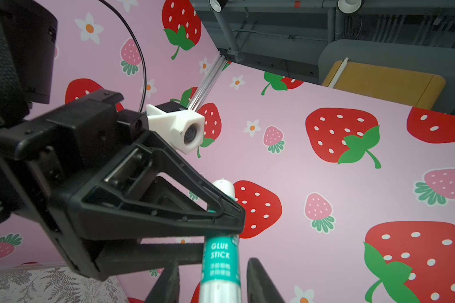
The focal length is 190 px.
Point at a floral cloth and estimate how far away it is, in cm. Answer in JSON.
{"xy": [47, 302], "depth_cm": 53.8}
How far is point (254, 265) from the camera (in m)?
0.086
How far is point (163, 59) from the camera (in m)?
0.680
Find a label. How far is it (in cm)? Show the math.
Position in the image: (221, 259)
Edge pixels: (202, 261), (239, 260)
Apparent size = sqrt((239 - 202)^2 + (261 - 260)^2) = 37 px
Physical size: about 1.9 cm
Distance from the camera = focal length * physical size / apparent size = 190 * 1.9 / 37 = 9.8 cm
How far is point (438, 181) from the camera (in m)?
0.427
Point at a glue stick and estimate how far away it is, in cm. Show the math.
Position in the image: (219, 302)
Edge pixels: (200, 284), (240, 282)
Apparent size = sqrt((240 - 200)^2 + (284 - 282)^2) = 40 px
Physical size: about 1.9 cm
Distance from the camera = focal length * physical size / apparent size = 190 * 1.9 / 40 = 9.0 cm
